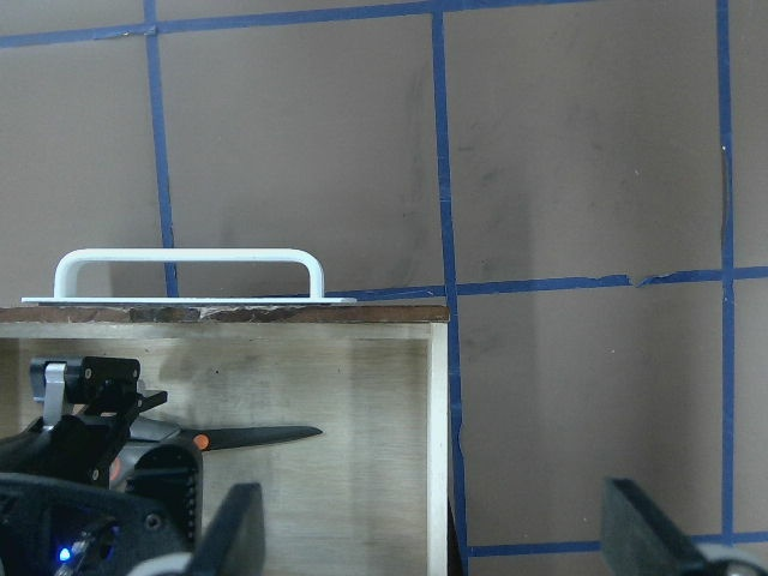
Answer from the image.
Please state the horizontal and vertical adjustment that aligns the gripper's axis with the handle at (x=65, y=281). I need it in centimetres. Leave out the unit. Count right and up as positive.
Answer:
[-21.5, 4.5]
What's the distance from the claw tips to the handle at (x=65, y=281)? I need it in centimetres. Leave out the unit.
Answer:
29.3
